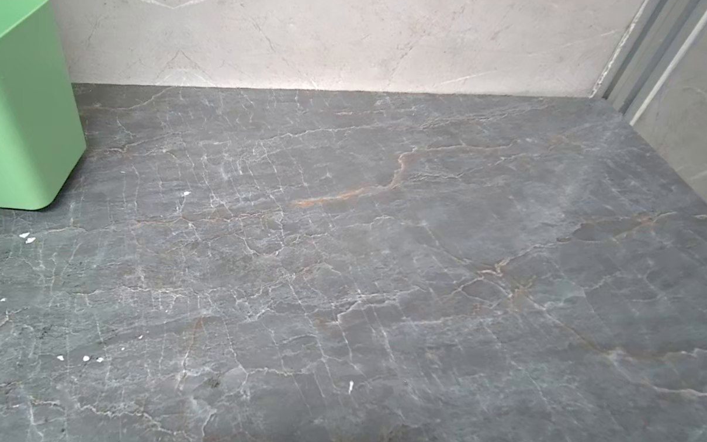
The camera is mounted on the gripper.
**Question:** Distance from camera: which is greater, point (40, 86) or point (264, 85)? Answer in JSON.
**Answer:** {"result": "point (264, 85)"}

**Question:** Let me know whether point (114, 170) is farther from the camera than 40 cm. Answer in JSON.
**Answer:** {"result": false}

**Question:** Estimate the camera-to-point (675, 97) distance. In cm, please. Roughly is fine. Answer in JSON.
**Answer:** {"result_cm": 45}

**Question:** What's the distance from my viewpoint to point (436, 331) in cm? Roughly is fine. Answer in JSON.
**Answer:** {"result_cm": 22}

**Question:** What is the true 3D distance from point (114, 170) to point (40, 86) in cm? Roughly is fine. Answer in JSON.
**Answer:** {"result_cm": 8}

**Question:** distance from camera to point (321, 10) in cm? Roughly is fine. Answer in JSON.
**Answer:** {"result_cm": 40}

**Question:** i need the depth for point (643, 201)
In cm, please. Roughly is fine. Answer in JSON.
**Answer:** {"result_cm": 33}

